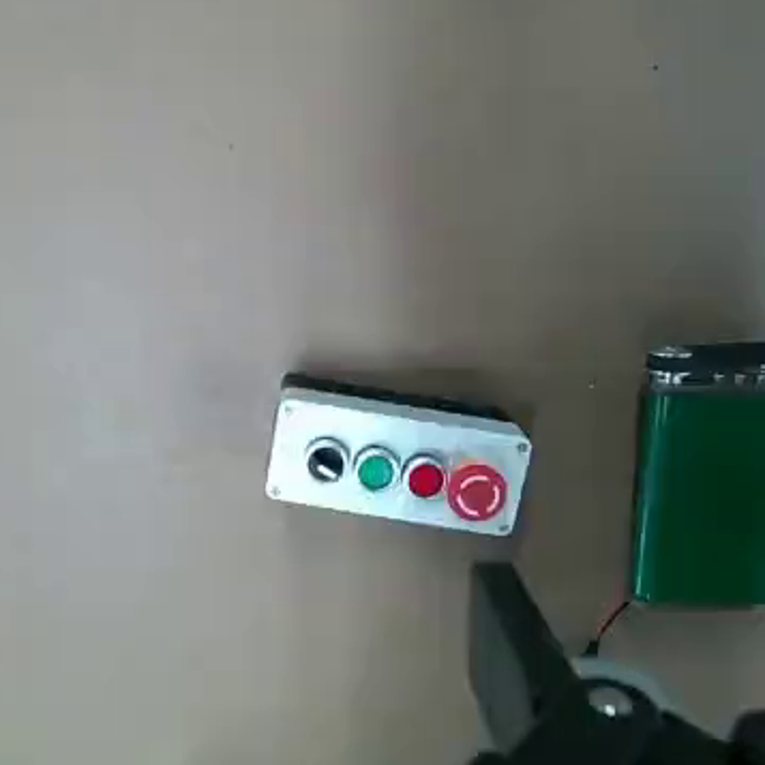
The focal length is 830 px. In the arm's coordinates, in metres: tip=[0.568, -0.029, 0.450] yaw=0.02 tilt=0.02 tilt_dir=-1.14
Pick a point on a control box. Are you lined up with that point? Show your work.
Control box: pixel (354, 448)
Spot straight below the gripper: (269, 285)
Error right in the picture ≈ 0.057 m
Error up in the picture ≈ -0.102 m
Picture right, in the arm's axes = (cos(yaw), sin(yaw)) = (cos(0.02), sin(0.02)) = (1.000, 0.020)
Picture up, in the arm's axes = (-sin(yaw), cos(yaw)) = (-0.020, 1.000)
Move = error right × picture right + error up × picture up = 0.057 × (1.000, 0.020) + (-0.102) × (-0.020, 1.000) = (0.059, -0.101) m
Target = tip + move = (0.568, -0.029) + (0.059, -0.101) = (0.627, -0.130) m
Length of the move = √(0.059² + (-0.101)²) = 0.117 m
Lined up (within 0.02 m)? 0.117 ≥ 0.02, so no
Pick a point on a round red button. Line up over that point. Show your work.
Round red button: pixel (474, 487)
Spot straight below the gripper: (269, 285)
Error right in the picture ≈ 0.133 m
Error up in the picture ≈ -0.123 m
Picture right, in the arm's axes = (cos(yaw), sin(yaw)) = (cos(0.02), sin(0.02)) = (1.000, 0.020)
Picture up, in the arm's axes = (-sin(yaw), cos(yaw)) = (-0.020, 1.000)
Move = error right × picture right + error up × picture up = 0.133 × (1.000, 0.020) + (-0.123) × (-0.020, 1.000) = (0.135, -0.120) m
Target = tip + move = (0.568, -0.029) + (0.135, -0.120) = (0.703, -0.149) m
Length of the move = √(0.135² + (-0.120)²) = 0.181 m
Lined up already (within 0.02 m)? 0.181 ≥ 0.02, so no
